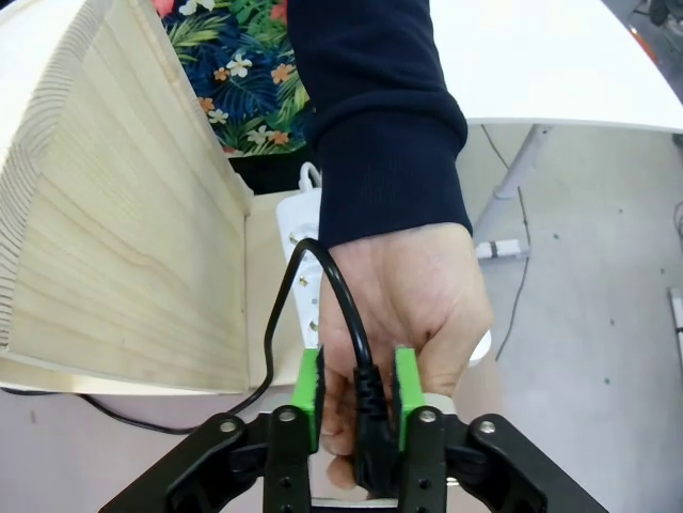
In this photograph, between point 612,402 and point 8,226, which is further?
point 612,402

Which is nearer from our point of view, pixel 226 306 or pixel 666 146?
pixel 226 306

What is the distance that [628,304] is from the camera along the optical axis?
1.27 metres

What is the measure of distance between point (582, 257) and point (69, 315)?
1629 millimetres

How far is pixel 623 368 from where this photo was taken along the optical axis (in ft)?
3.89

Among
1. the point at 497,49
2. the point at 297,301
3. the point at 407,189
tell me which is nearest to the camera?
the point at 407,189

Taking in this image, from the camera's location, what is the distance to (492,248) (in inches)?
53.57

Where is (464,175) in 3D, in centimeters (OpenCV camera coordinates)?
(50.6, -37.1, 152.1)

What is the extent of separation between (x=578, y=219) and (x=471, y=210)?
0.49 metres

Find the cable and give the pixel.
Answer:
(368, 422)

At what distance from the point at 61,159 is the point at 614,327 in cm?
165.3

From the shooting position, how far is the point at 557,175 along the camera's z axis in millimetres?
1485

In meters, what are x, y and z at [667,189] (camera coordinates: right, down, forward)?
(1.680, -0.391, 1.462)

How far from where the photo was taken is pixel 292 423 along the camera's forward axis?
97mm

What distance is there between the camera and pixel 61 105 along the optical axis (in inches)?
4.29

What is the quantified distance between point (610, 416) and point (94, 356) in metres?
1.58

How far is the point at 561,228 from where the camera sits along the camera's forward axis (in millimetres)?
1397

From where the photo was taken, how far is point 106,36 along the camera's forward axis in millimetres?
134
